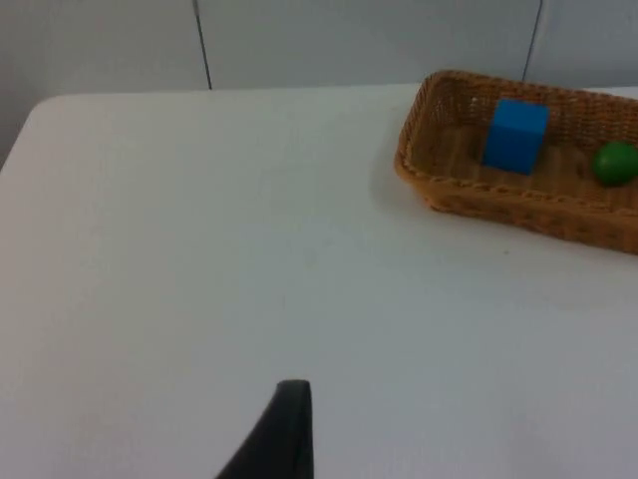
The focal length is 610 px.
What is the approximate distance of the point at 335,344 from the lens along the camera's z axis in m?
0.495

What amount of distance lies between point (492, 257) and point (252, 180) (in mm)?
258

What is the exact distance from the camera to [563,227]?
55.4cm

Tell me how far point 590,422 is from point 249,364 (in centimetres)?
25.6

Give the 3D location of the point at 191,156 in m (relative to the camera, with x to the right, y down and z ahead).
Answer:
(-0.145, -0.104, 0.676)

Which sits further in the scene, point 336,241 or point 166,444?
point 336,241

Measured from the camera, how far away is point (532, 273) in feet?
1.798

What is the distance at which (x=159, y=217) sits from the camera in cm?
60.6

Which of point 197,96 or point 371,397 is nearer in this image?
point 371,397

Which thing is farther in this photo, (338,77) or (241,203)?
(338,77)

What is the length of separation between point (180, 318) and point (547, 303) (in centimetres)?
31.1

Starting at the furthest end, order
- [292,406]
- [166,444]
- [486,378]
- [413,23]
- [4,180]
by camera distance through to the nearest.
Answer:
[413,23]
[4,180]
[486,378]
[166,444]
[292,406]

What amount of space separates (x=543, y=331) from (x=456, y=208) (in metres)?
0.145

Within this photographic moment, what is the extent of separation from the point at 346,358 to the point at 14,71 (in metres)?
0.549

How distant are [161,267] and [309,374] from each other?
0.178 meters

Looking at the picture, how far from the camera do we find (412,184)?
1.831ft

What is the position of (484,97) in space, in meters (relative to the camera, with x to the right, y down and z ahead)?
(0.175, -0.166, 0.665)

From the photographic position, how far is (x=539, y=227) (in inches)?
22.41

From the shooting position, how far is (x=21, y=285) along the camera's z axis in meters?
0.543

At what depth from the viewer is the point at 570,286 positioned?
0.537 m

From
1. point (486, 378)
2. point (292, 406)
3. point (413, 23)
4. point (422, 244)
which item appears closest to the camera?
point (292, 406)

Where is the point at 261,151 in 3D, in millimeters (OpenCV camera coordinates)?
(-68, -111, 683)

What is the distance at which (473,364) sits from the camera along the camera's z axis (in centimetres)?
48.1
